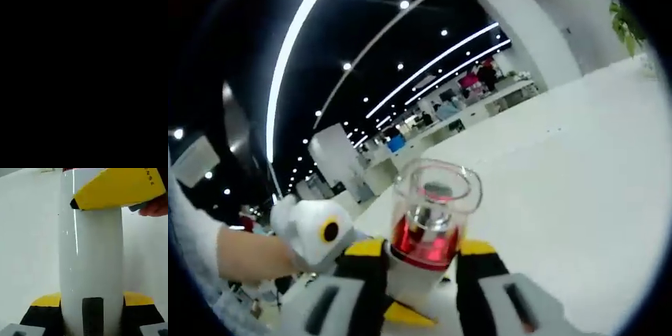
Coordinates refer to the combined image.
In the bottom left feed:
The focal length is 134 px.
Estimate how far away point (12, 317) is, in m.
0.10
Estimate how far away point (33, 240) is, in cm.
20.1
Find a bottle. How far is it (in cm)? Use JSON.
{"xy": [91, 256], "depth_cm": 7.2}
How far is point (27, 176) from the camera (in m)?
0.70
